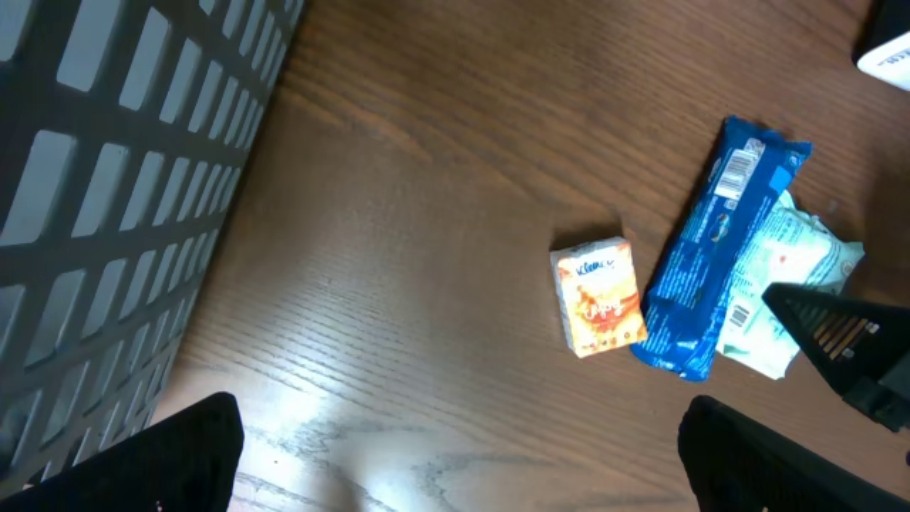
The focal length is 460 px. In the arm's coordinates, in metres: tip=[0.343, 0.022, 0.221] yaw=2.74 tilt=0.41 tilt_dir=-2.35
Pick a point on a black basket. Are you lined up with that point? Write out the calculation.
Black basket: at (115, 157)
Going straight down, the gripper lands at: (404, 280)
Offset right in the image ≈ -0.093 m
Offset up in the image ≈ 0.058 m
Image right, in the arm's axes = (cos(yaw), sin(yaw)) = (cos(2.74), sin(2.74)) = (-0.920, 0.391)
Image up, in the arm's axes = (-sin(yaw), cos(yaw)) = (-0.391, -0.920)
Move = offset right × image right + offset up × image up = -0.093 × (-0.920, 0.391) + 0.058 × (-0.391, -0.920) = (0.063, -0.090) m
Goal = tip + move = (0.343, 0.022) + (0.063, -0.090) = (0.406, -0.068) m
Distance to move = √(0.063² + (-0.090)²) = 0.110 m
Lined up (within 0.02 m)? 0.110 ≥ 0.02, so no
